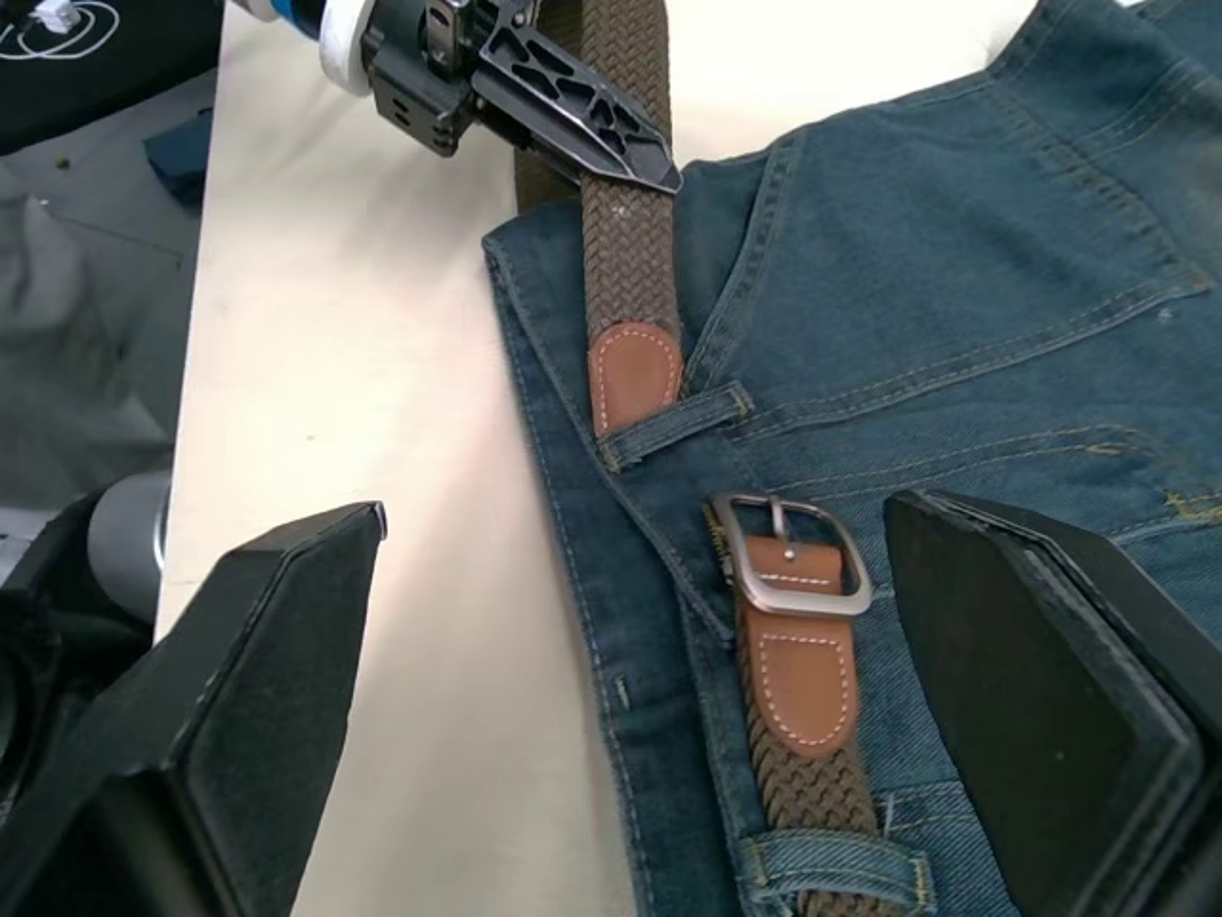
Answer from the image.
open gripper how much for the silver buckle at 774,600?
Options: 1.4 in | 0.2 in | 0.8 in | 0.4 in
1.4 in
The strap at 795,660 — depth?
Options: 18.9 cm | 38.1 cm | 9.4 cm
18.9 cm
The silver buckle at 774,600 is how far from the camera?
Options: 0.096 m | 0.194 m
0.194 m
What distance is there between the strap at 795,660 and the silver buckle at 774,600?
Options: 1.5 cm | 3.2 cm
1.5 cm
